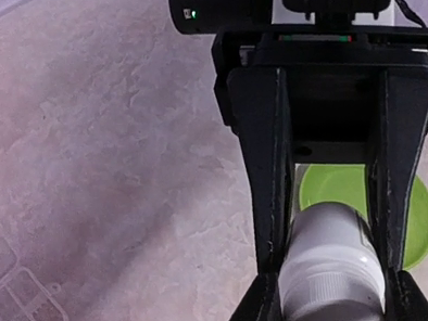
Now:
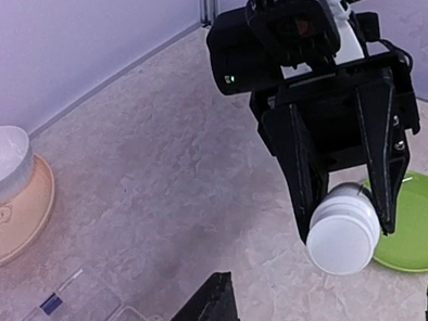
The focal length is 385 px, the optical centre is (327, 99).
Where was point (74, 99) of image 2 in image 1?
[13, 1]
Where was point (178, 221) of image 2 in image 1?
[98, 166]
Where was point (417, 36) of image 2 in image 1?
out of view
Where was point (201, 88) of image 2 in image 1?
[156, 9]
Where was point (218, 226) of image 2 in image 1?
[144, 179]
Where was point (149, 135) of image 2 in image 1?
[85, 53]
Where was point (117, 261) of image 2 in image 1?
[20, 206]
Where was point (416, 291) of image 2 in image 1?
hidden
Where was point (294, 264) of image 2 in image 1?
[229, 241]
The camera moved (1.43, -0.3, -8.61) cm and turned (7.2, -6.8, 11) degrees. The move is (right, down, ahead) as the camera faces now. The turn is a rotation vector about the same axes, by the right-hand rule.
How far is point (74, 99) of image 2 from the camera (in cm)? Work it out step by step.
Same point in image 1: (13, 1)
Lens distortion: too large to triangulate
Depth ≈ 58.2 cm
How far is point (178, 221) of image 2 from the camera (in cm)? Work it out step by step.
Same point in image 1: (98, 166)
Lens distortion: too large to triangulate
Depth ≈ 41.9 cm
